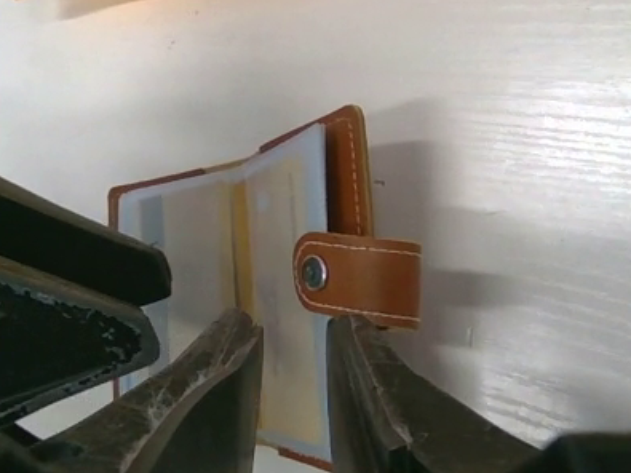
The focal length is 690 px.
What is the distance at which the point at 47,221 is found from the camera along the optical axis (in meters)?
0.199

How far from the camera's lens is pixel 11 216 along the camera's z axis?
0.197m

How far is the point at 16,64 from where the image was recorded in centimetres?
37.6

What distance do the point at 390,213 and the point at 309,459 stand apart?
0.262 ft

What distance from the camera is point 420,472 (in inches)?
2.55

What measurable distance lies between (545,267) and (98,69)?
9.21 inches

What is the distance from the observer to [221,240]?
9.82 inches

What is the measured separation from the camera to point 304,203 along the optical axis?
202 millimetres

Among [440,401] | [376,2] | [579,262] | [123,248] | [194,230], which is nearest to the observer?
[440,401]

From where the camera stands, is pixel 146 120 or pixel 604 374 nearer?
pixel 604 374

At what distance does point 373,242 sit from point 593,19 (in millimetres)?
83

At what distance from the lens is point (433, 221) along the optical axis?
0.208 metres

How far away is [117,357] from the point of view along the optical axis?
0.555ft

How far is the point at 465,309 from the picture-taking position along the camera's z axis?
0.199 m

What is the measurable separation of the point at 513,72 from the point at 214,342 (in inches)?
4.85

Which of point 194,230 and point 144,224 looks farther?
point 144,224

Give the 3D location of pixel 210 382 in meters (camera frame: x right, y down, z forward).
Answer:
(-0.015, 0.021, 0.099)

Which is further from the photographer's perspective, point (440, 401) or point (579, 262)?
point (579, 262)

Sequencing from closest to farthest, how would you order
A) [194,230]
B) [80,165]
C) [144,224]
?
[194,230], [144,224], [80,165]

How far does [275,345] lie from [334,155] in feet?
0.212

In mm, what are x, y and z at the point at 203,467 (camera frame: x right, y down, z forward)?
(-14, 29, 86)

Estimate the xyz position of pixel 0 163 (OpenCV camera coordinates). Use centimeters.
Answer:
(-17.6, -4.1, 38.2)
